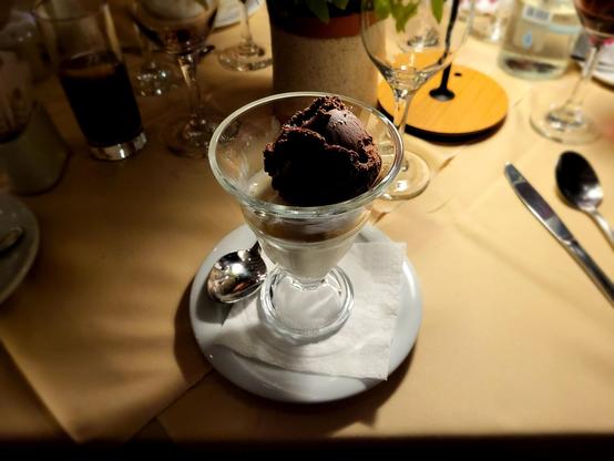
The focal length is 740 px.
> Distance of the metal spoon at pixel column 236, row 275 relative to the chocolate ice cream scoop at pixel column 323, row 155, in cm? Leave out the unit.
11.1
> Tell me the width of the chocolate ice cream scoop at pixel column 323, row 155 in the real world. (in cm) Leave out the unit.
5.6
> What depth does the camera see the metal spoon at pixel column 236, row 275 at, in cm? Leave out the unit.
47.8
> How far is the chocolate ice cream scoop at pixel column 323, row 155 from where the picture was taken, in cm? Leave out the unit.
41.2
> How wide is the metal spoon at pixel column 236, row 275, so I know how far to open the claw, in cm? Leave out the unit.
3.1
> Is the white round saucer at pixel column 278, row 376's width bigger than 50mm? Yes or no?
Yes.
